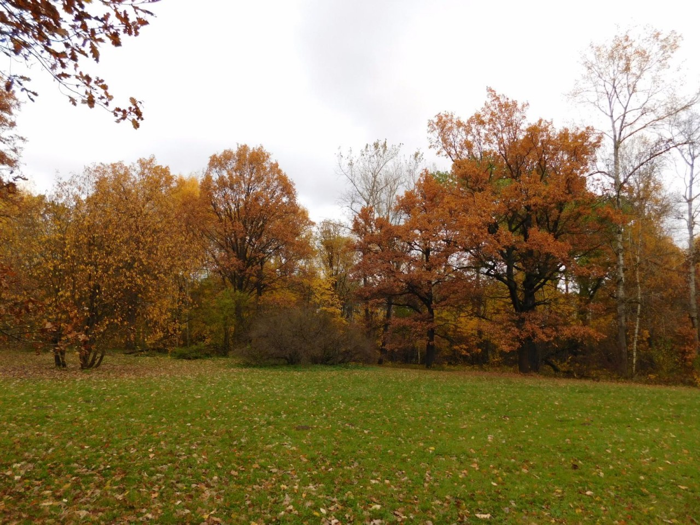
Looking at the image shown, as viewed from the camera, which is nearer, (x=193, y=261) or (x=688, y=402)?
(x=688, y=402)

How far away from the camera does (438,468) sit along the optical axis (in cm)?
672

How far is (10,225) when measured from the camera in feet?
65.0

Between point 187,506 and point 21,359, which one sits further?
point 21,359

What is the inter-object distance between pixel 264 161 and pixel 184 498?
1036 inches

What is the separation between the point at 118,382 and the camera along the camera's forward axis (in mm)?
12758

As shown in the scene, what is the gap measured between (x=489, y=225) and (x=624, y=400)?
10630 mm

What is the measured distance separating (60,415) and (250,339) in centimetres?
1465

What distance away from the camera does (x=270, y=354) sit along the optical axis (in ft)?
68.1

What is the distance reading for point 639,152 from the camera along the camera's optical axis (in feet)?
68.5

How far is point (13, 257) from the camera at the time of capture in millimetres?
16094

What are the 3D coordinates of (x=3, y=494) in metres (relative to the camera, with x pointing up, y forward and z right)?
(-2.88, 4.75, -4.31)

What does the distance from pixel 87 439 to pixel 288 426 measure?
389 cm

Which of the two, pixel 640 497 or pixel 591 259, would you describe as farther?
pixel 591 259

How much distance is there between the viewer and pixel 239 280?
28.9 m

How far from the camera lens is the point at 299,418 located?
9586 millimetres

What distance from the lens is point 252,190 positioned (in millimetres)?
28875

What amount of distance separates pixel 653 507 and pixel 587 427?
4107 mm

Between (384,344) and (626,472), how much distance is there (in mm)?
18408

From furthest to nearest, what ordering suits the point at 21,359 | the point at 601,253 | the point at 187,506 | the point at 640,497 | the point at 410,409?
1. the point at 601,253
2. the point at 21,359
3. the point at 410,409
4. the point at 640,497
5. the point at 187,506

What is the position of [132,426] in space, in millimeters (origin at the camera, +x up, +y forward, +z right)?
(-3403, 7922, -4501)

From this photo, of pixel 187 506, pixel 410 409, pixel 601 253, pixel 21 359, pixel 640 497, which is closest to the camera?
pixel 187 506

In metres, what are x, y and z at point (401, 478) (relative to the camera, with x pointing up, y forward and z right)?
(-3.54, 6.26, 0.84)
